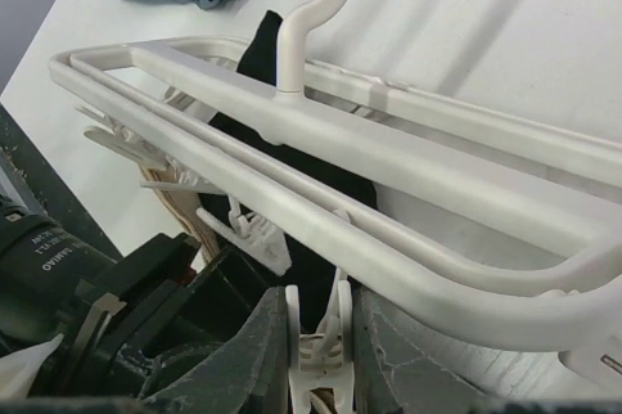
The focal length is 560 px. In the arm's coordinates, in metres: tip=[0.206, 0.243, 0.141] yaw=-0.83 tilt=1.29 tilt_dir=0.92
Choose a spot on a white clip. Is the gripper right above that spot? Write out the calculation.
White clip: at (256, 237)
Where the gripper would land: (478, 357)
Error right in the picture ≈ -0.069 m
Error up in the picture ≈ 0.049 m
Picture right, in the arm's axes = (cos(yaw), sin(yaw)) = (cos(-0.83), sin(-0.83)) = (0.675, -0.738)
Picture up, in the arm's axes = (-sin(yaw), cos(yaw)) = (0.738, 0.675)
Move = error right * picture right + error up * picture up = -0.069 * (0.675, -0.738) + 0.049 * (0.738, 0.675) = (-0.010, 0.084) m
Target = tip + move = (0.206, 0.243) + (-0.010, 0.084) = (0.196, 0.327) m
Length of the move = sqrt((-0.010)^2 + 0.084^2) = 0.085 m
Lined up (within 0.02 m)? 0.085 >= 0.02, so no
